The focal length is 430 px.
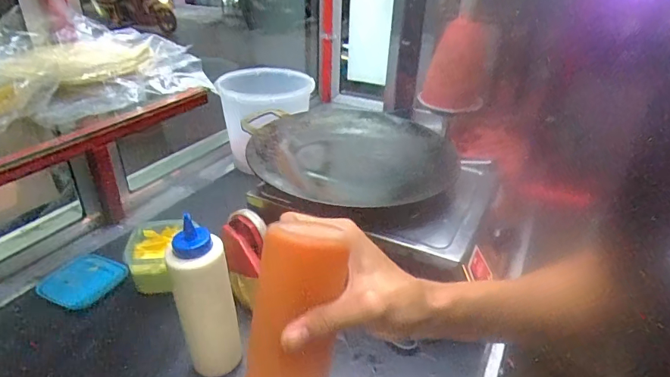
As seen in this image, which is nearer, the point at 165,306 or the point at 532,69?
the point at 165,306

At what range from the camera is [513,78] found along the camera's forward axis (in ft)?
2.940

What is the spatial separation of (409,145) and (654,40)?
0.642 meters

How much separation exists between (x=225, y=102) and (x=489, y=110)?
0.538 m

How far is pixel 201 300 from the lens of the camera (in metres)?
0.449

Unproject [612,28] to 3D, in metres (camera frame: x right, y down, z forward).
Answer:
(0.593, -0.343, 0.910)

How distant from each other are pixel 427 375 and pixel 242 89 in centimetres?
66.4

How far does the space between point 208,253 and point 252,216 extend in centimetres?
14.6

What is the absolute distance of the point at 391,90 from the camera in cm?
99.2

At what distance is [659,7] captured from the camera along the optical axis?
900mm

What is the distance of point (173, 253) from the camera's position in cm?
42.2

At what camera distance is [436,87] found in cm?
83.1

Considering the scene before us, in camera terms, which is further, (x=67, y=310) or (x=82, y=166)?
(x=82, y=166)

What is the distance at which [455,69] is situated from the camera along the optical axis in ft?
2.714

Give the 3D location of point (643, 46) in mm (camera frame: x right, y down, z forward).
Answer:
(670, -308, 922)

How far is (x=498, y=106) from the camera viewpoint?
0.899m

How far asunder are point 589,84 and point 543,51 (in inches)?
5.42

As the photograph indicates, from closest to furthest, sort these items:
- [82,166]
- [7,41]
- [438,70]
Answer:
[7,41]
[82,166]
[438,70]

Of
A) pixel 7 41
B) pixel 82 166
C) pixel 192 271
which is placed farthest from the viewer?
pixel 82 166

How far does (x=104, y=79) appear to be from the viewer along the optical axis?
18.71 inches

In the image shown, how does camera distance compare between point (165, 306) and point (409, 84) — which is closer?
point (165, 306)

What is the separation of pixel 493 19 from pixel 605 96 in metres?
0.342

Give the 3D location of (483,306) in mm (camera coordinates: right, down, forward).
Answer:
(122, 97, 348)
